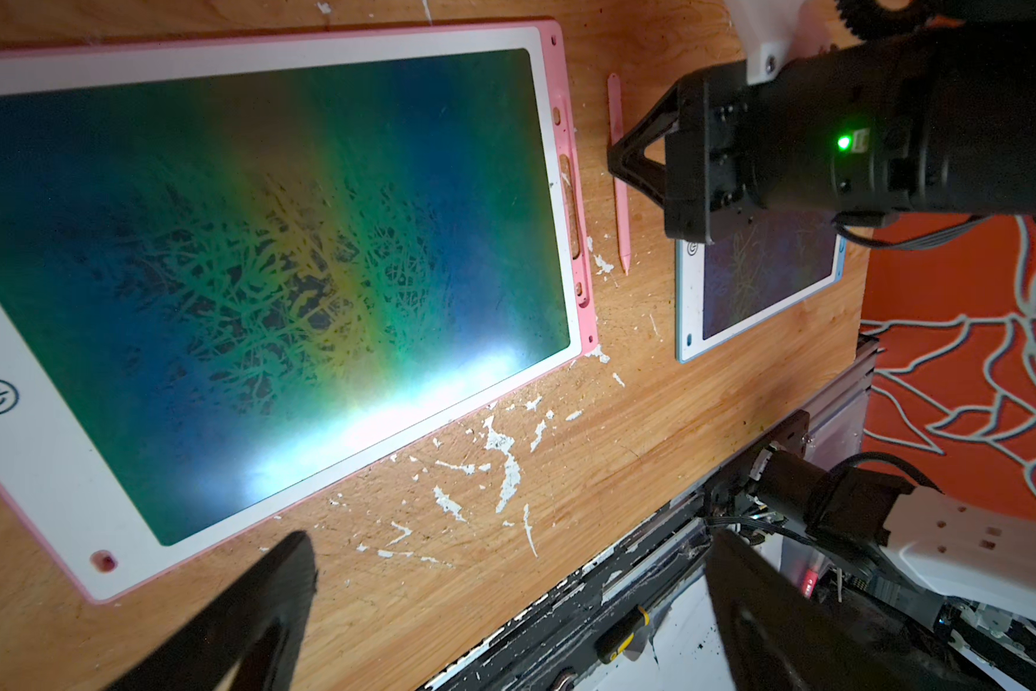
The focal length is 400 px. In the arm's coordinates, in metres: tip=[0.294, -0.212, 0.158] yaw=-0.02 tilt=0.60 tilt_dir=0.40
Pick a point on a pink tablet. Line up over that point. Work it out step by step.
Pink tablet: pixel (263, 253)
Spot straight below the gripper: (370, 377)
Gap right in the picture: about -0.040 m
Gap up in the picture: about 0.061 m
Picture right, in the arm's axes = (cos(yaw), sin(yaw)) = (cos(-0.02), sin(-0.02)) = (1.000, -0.020)
Picture up, in the arm's axes = (-sin(yaw), cos(yaw)) = (0.020, 1.000)
Move = gap right * picture right + gap up * picture up = -0.040 * (1.000, -0.020) + 0.061 * (0.020, 1.000) = (-0.039, 0.062) m
Goal = tip + move = (0.294, -0.212) + (-0.039, 0.062) = (0.255, -0.150) m
Length of the move = sqrt((-0.039)^2 + 0.062^2) = 0.073 m
Lined up before moving (within 0.02 m)? 0.073 >= 0.02, so no
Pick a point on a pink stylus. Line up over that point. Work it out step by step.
Pink stylus: pixel (612, 81)
Spot straight below the gripper: (370, 377)
Gap right in the picture: about 0.158 m
Gap up in the picture: about 0.154 m
Picture right, in the arm's axes = (cos(yaw), sin(yaw)) = (cos(-0.02), sin(-0.02)) = (1.000, -0.020)
Picture up, in the arm's axes = (-sin(yaw), cos(yaw)) = (0.020, 1.000)
Move = gap right * picture right + gap up * picture up = 0.158 * (1.000, -0.020) + 0.154 * (0.020, 1.000) = (0.161, 0.151) m
Goal = tip + move = (0.294, -0.212) + (0.161, 0.151) = (0.455, -0.061) m
Length of the move = sqrt(0.161^2 + 0.151^2) = 0.221 m
Lined up before moving (within 0.02 m)? 0.221 >= 0.02, so no
